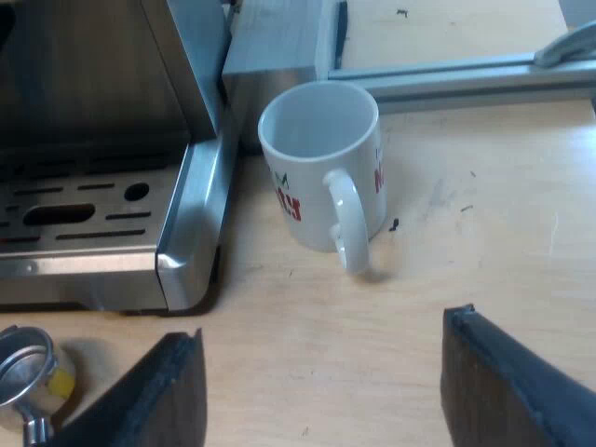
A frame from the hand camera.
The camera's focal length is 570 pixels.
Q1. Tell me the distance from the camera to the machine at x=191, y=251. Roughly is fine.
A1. 38cm.

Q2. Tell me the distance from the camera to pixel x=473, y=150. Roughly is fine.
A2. 47cm.

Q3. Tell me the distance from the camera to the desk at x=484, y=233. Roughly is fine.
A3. 41cm.

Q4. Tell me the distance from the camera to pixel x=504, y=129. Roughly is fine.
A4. 48cm.

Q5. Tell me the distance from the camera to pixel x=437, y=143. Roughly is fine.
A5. 48cm.

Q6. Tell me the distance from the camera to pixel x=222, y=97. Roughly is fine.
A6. 46cm.

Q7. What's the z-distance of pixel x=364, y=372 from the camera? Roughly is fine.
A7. 36cm.

